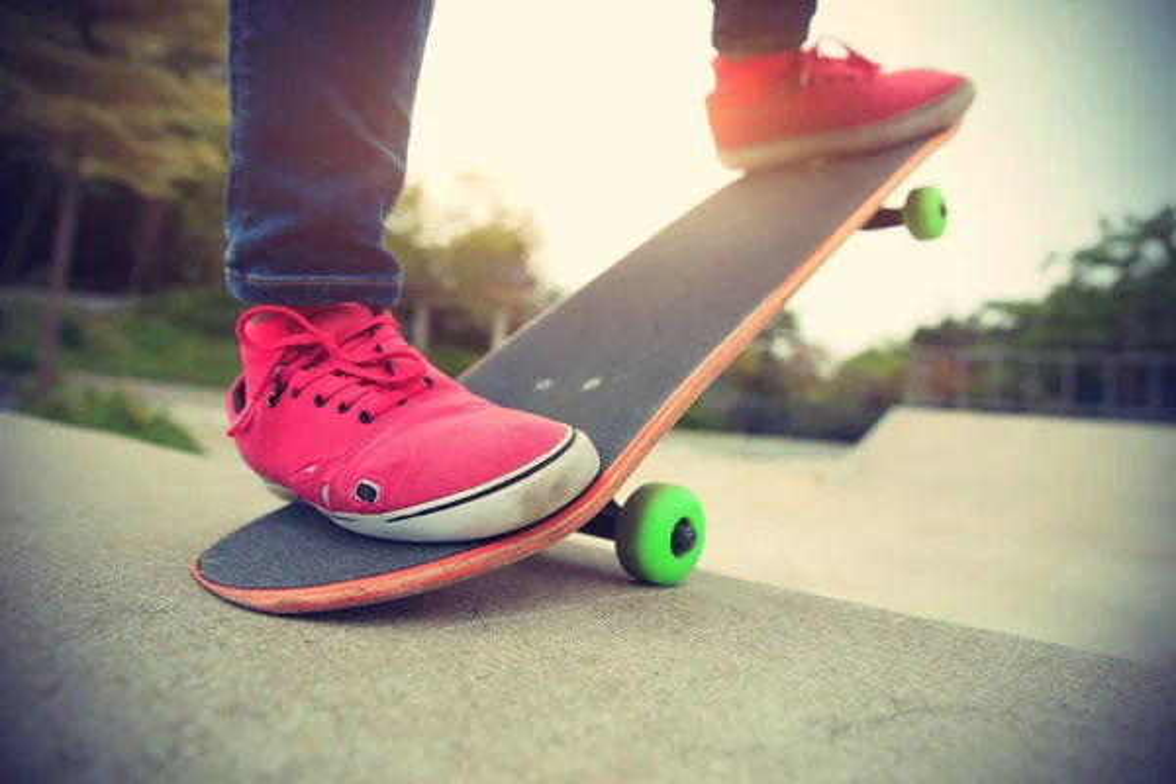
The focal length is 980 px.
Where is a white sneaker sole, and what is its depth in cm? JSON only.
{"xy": [485, 498], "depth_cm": 56.3}
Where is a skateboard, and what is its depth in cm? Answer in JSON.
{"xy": [608, 385], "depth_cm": 76.0}
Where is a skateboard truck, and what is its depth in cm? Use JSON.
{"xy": [914, 214], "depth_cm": 91.9}
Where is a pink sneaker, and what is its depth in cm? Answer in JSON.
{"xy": [389, 434], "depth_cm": 59.9}
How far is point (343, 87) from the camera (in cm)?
63.2
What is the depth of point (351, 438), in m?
0.608
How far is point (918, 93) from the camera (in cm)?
92.9
